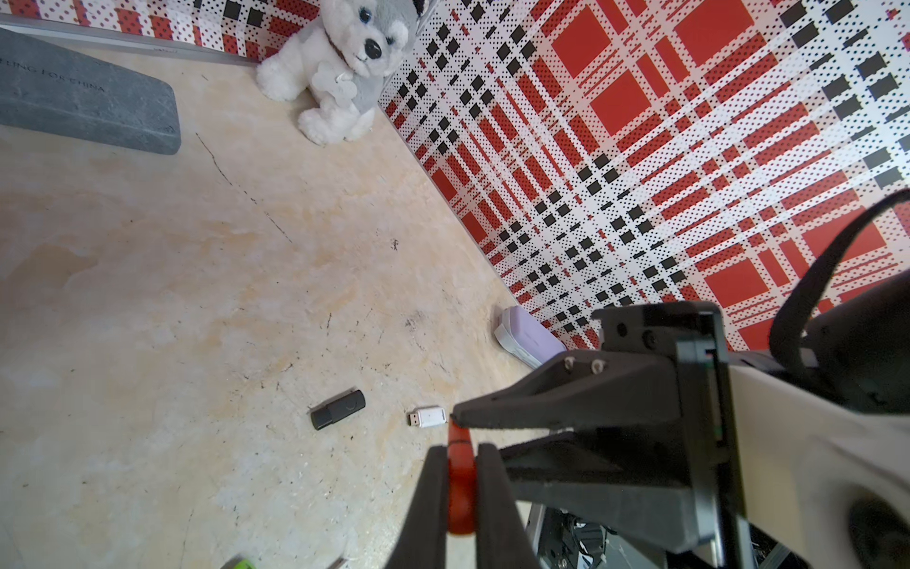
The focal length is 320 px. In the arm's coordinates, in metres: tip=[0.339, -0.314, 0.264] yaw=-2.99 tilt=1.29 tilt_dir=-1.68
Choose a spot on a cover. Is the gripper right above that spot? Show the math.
Cover: pixel (462, 492)
Where the gripper would land: (233, 533)
Error right in the image ≈ -0.007 m (as if seen from straight overhead; perspective puts the point's pixel right of the landing spot)
Error up in the image ≈ -0.009 m (as if seen from straight overhead; perspective puts the point's pixel above the landing spot)
Image right, in the arm's axes = (cos(yaw), sin(yaw)) = (cos(-2.99), sin(-2.99)) = (-0.989, -0.151)
Image up, in the arm's axes = (-sin(yaw), cos(yaw)) = (0.151, -0.989)
Move = error right × image right + error up × image up = -0.007 × (-0.989, -0.151) + (-0.009) × (0.151, -0.989) = (0.006, 0.010) m
Target = tip + move = (0.339, -0.314) + (0.006, 0.010) = (0.345, -0.304) m
Length of the move = √(0.006² + 0.010²) = 0.012 m
Lined up (within 0.02 m)? 0.012 < 0.02, so yes
